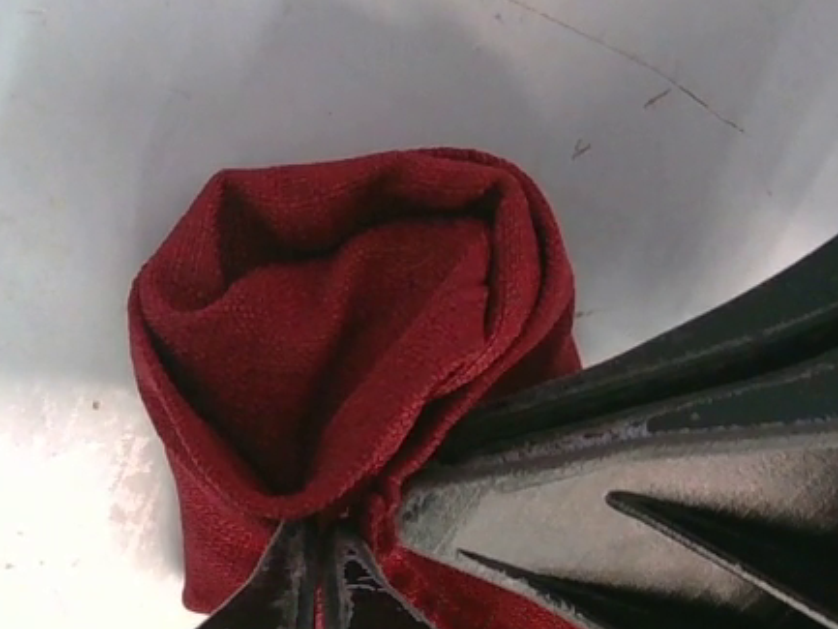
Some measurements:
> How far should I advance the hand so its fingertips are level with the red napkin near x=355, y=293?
2.1 centimetres or so.
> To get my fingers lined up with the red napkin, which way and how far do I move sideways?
Estimate: 0.5 centimetres to the right.
